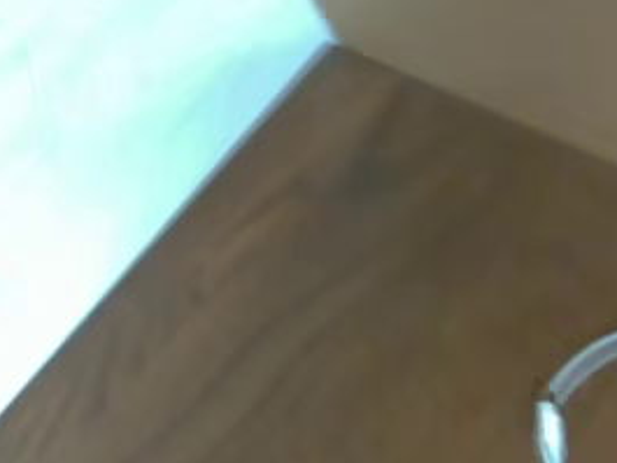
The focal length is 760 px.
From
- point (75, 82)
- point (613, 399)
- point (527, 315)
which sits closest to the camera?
point (613, 399)

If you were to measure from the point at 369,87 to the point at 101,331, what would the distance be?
22.7 cm

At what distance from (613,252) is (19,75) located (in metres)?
0.304

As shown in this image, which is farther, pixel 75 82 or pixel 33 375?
pixel 33 375

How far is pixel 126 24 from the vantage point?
413mm

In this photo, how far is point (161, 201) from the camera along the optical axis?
0.487 metres

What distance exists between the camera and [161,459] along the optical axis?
1.345 ft

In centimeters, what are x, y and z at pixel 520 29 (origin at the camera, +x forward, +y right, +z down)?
(36.2, 9.0, -8.8)

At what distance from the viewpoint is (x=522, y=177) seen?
0.419 metres

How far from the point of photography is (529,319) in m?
0.380

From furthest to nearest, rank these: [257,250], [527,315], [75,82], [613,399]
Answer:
[257,250] → [75,82] → [527,315] → [613,399]

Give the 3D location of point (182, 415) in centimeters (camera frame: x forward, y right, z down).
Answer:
(41.9, -7.2, 10.4)

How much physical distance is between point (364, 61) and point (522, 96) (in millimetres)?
121

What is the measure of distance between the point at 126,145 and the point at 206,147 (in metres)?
0.062

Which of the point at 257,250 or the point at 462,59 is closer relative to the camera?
the point at 462,59

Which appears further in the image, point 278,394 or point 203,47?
point 203,47

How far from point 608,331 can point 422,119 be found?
6.34 inches

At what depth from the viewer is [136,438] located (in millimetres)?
422

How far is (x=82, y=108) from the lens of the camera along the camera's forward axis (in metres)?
0.415

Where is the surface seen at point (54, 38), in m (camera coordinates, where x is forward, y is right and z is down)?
(0.386, -0.133, -0.102)

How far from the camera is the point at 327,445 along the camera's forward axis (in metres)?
0.381

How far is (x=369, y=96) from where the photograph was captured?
48.4 centimetres

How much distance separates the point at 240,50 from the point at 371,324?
191mm
